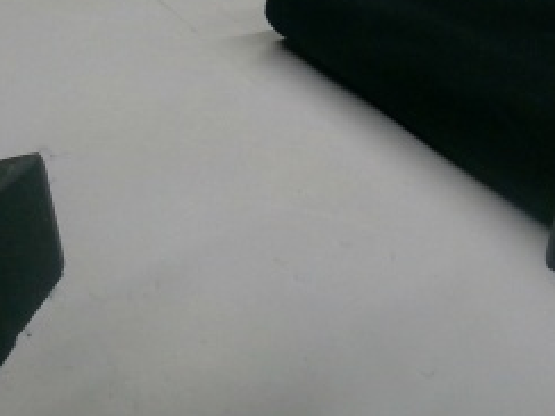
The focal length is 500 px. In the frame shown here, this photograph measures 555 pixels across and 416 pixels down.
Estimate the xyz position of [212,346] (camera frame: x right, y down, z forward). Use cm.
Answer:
(-1.9, 4.1, 14.6)

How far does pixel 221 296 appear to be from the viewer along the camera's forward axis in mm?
158

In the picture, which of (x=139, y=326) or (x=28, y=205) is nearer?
(x=28, y=205)

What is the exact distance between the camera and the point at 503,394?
142 millimetres

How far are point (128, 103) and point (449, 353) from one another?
0.175 meters

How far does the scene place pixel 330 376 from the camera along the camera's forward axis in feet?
0.466

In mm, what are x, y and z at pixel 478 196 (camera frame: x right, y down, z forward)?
(83, -5, 203)

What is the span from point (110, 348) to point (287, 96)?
15.2cm

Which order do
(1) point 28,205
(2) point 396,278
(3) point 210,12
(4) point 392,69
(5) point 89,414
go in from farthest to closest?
(3) point 210,12
(4) point 392,69
(2) point 396,278
(5) point 89,414
(1) point 28,205

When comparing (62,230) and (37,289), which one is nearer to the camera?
(37,289)

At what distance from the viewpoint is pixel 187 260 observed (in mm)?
168

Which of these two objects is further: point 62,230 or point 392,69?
point 392,69

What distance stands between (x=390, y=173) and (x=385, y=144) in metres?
0.020

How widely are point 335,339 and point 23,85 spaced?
0.631 feet

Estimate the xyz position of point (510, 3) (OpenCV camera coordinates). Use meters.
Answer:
(0.122, -0.107, 0.254)

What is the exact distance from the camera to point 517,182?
7.92 inches

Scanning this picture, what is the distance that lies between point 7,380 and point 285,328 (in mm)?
79

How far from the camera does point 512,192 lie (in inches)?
8.05

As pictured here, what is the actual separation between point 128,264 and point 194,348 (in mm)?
39

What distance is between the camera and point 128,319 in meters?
0.150

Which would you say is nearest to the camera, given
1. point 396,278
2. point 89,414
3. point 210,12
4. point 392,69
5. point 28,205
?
point 28,205

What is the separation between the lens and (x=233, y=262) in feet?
0.554

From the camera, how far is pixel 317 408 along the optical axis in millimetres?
135
